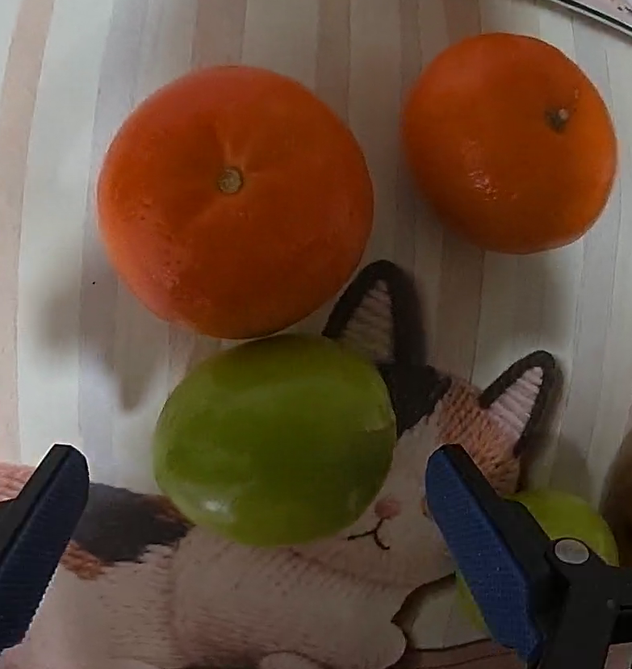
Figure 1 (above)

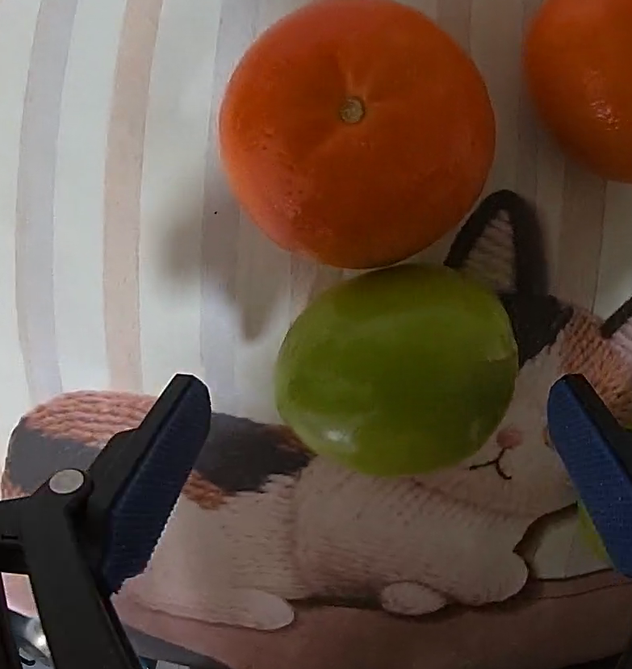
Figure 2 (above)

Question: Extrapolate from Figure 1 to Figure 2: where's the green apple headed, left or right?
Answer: right

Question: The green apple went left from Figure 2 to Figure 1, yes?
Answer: yes

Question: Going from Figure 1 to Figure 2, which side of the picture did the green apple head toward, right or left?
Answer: right

